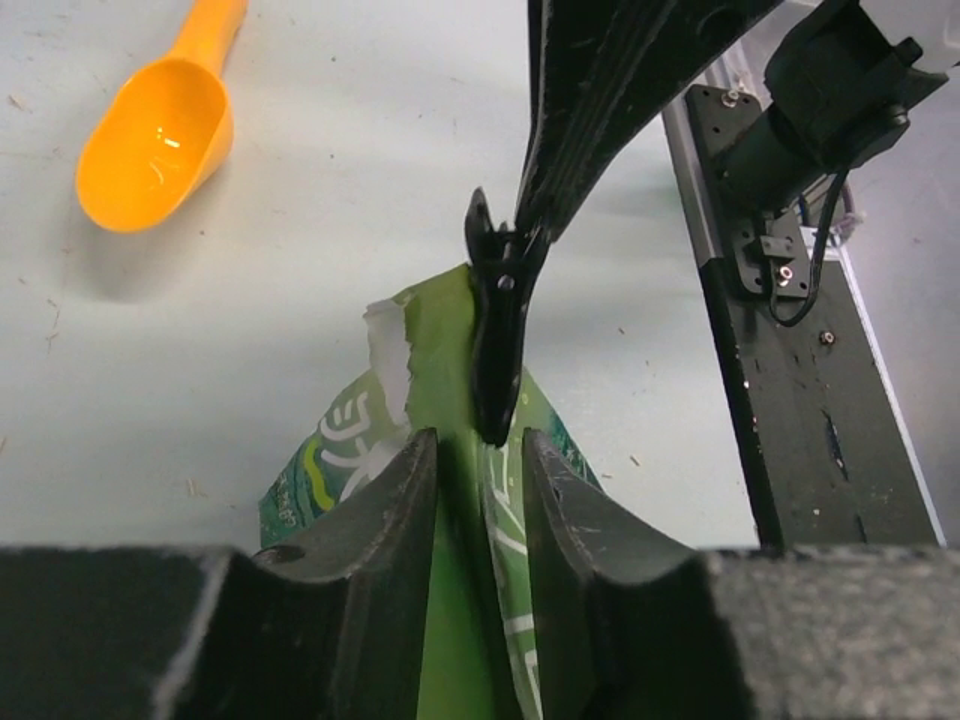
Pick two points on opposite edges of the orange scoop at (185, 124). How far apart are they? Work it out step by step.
Real span: about 6.5 cm
Opposite edges: (132, 78), (224, 157)
Span in the image = sqrt((224 - 132)^2 + (157 - 78)^2) = 121 px
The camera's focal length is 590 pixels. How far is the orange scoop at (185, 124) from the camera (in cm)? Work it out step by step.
Distance from the camera = focal length * real span / span in the image = 590 * 6.5 / 121 = 31.7 cm
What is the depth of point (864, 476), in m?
0.390
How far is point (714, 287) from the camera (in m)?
0.427
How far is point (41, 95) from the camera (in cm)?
34.5
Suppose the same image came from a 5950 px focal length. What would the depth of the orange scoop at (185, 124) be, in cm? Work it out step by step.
Distance from the camera = focal length * real span / span in the image = 5950 * 6.5 / 121 = 319.6 cm
